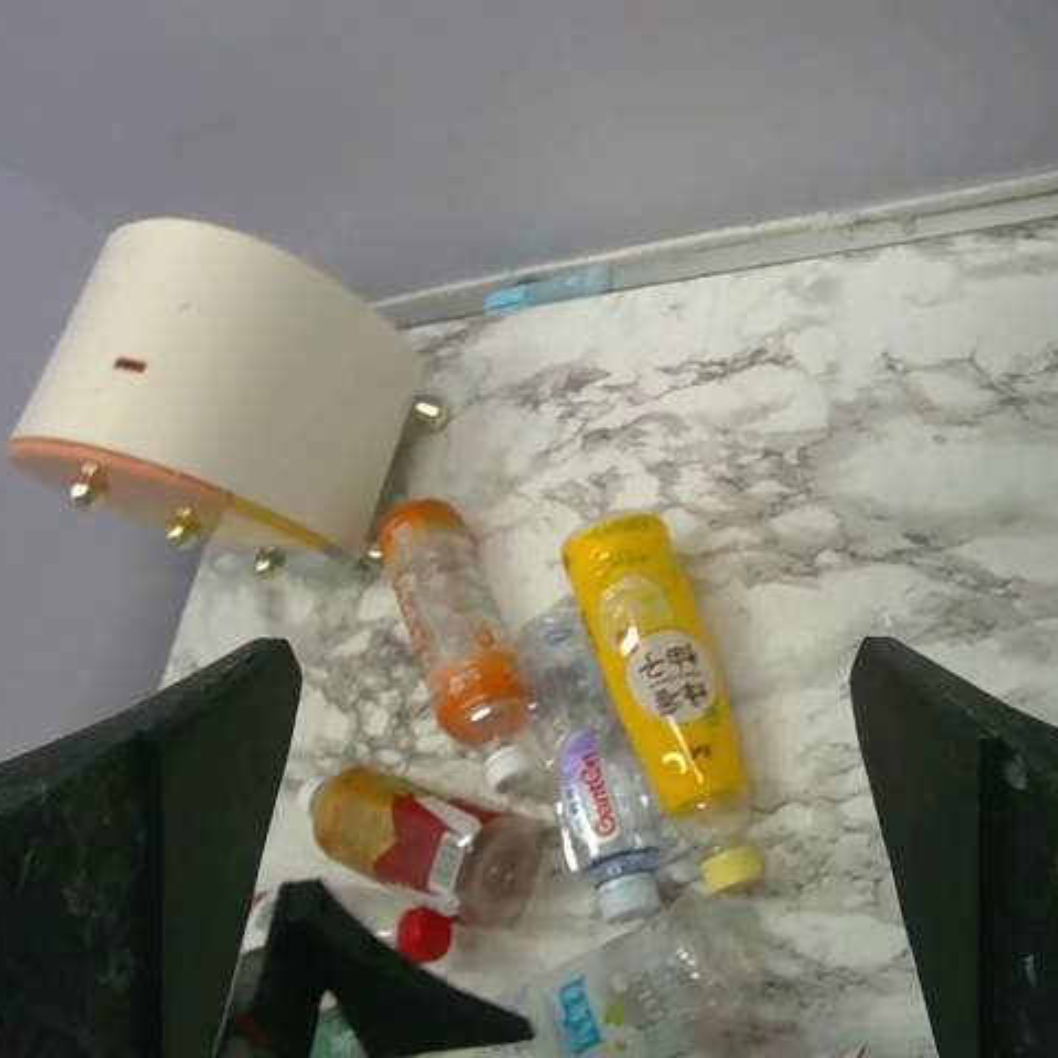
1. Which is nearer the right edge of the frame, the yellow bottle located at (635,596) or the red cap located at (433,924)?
The yellow bottle.
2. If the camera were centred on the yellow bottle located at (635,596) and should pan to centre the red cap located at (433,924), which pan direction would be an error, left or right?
Right.
